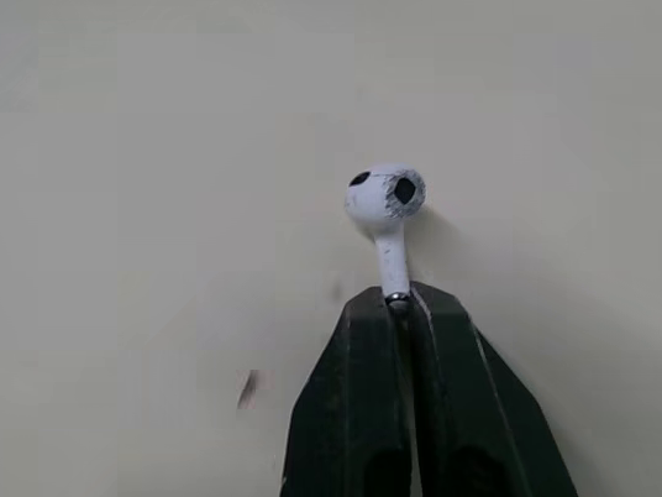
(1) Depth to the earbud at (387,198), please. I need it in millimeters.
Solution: Its depth is about 96 mm.
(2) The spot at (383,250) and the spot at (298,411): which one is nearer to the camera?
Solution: The spot at (298,411), I think.
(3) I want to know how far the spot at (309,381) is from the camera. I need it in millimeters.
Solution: That's 69 mm.
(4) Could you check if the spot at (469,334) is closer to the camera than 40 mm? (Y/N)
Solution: N
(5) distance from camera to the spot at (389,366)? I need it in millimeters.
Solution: Its depth is about 68 mm.
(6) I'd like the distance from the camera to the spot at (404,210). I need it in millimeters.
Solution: Roughly 97 mm.
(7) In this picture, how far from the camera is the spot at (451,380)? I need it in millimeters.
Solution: The depth is 66 mm.
